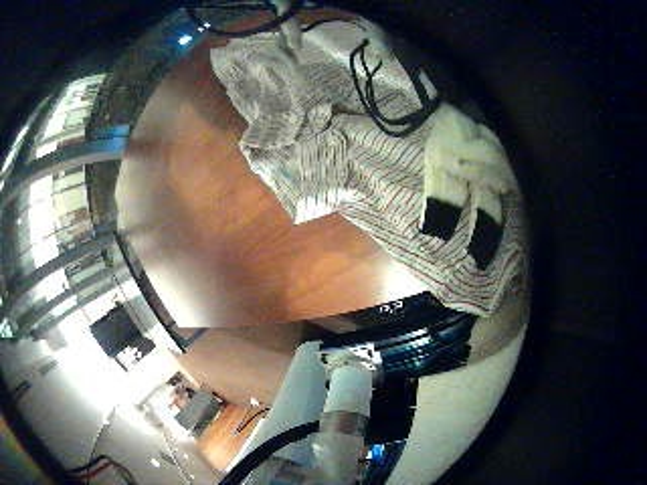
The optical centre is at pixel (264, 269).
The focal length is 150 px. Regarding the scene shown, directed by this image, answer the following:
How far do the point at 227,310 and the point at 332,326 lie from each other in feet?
3.467

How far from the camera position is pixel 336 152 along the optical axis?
0.111m

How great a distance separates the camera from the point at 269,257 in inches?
8.34

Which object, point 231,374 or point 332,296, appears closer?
point 332,296

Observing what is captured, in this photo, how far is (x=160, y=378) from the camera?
4827mm

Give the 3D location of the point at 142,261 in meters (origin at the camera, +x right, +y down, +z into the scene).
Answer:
(-0.431, -0.026, 0.451)

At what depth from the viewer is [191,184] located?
0.220 metres

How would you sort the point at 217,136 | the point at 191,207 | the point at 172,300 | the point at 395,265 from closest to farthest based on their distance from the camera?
the point at 395,265 → the point at 217,136 → the point at 191,207 → the point at 172,300

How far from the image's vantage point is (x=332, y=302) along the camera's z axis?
0.640 feet

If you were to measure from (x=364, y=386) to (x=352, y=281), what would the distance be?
0.238m

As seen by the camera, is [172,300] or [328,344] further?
[172,300]

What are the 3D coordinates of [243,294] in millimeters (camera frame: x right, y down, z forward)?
(-35, 45, 266)

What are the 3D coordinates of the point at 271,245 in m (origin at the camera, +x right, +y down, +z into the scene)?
(0.012, -0.032, 0.203)

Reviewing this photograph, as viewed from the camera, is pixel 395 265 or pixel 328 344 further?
pixel 328 344

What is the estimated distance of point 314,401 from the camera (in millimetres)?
642

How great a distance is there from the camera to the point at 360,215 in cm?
12.9

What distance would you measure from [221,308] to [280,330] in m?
1.190

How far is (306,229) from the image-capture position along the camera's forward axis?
17.3 centimetres

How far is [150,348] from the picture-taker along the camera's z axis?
4.731 meters

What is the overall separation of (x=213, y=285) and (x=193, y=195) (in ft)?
0.581

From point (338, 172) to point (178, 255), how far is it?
33.4 centimetres

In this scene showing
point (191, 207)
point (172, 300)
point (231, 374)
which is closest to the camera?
point (191, 207)

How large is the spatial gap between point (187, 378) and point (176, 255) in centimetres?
818.6
